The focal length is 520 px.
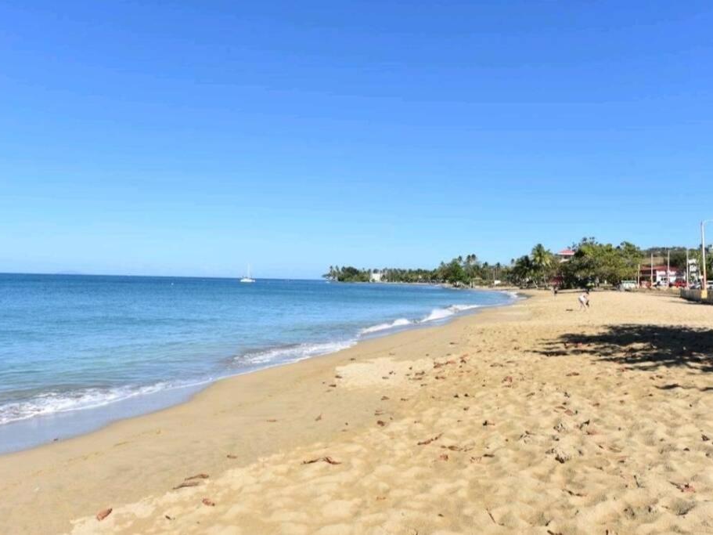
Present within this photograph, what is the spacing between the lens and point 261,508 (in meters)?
4.86

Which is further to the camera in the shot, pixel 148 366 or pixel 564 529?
pixel 148 366

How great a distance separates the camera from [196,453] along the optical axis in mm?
6919

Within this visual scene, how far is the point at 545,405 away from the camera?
25.7 feet

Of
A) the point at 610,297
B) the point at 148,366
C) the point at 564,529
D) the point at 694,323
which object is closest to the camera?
the point at 564,529

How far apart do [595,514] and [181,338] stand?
21044 mm

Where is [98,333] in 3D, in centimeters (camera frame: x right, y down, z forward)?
(-1235, 315, 2479)

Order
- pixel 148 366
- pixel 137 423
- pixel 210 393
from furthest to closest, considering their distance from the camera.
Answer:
1. pixel 148 366
2. pixel 210 393
3. pixel 137 423

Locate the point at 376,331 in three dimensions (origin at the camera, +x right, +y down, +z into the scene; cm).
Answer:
(103, 331, 2695)

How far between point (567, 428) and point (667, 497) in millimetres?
2136

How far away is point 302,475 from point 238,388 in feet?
22.6

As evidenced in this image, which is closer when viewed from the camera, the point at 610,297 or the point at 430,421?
the point at 430,421

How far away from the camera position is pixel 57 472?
644 cm

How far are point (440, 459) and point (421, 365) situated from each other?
301 inches

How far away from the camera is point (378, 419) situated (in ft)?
26.7

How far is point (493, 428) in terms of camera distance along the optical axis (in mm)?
6890

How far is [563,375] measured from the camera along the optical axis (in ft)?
33.1

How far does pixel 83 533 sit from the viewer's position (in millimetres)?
4665

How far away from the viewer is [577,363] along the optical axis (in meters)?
11.4

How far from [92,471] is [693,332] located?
16658 millimetres

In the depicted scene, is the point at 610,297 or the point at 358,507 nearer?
the point at 358,507

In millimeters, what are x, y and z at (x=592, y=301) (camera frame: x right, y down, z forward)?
(21410, 3077, 48109)

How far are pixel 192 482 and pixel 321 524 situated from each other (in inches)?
77.4
